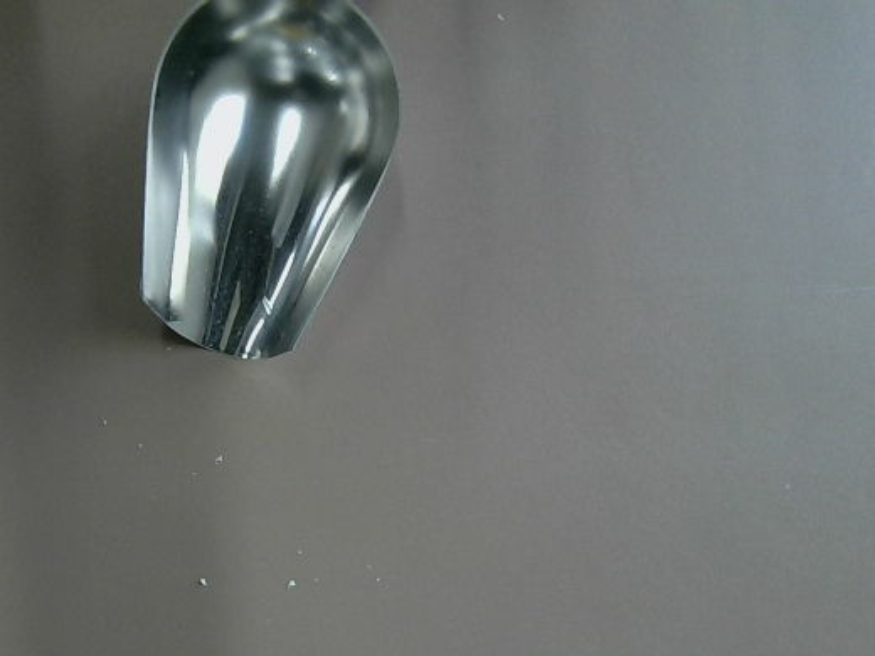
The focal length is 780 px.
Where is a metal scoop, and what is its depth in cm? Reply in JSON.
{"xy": [275, 113], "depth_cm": 31.4}
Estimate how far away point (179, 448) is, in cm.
34.5
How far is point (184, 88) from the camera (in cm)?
30.4
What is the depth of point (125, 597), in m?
0.348
